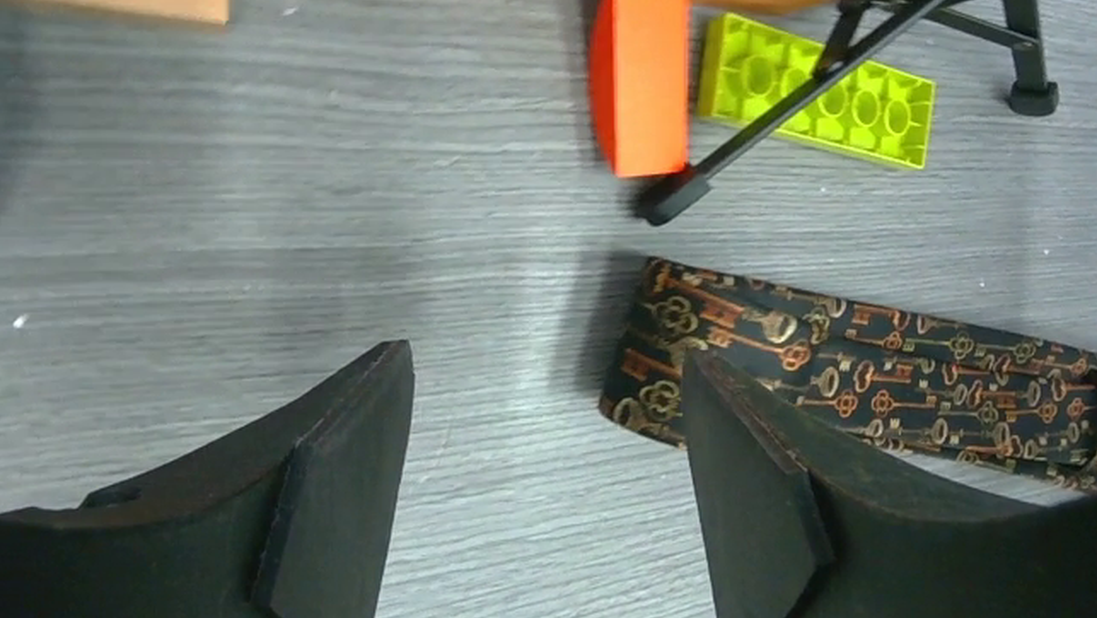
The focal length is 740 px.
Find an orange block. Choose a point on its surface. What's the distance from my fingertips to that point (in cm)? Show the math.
Where the fingertips would meet: at (540, 359), depth ≈ 14.9 cm
Orange block: at (638, 34), depth ≈ 20.5 cm
Forward = object depth - fingertip depth = 20.5 - 14.9 = 5.6 cm
Right of the fingertips ≈ 2.6 cm
Down from the fingertips ≈ -8.3 cm
Distance = √(forward² + right² + down²) = √(5.6² + 2.6² + (-8.3)²) = 10.3 cm
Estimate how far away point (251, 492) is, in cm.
7.3
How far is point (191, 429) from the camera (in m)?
0.180
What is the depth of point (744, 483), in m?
0.098
